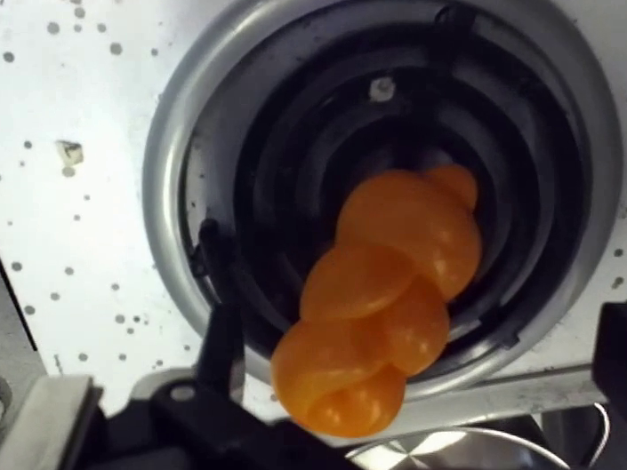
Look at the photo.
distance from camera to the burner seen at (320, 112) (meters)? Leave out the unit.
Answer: 0.172
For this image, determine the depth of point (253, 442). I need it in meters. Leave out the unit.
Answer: 0.090
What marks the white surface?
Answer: Scattered dark spots
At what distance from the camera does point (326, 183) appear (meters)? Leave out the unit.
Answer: 0.179
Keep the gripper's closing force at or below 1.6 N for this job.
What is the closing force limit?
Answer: 1.6 N
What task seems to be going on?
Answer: Picking or placing an object on a stove
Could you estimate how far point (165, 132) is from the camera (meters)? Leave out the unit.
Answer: 0.177
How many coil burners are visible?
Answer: One
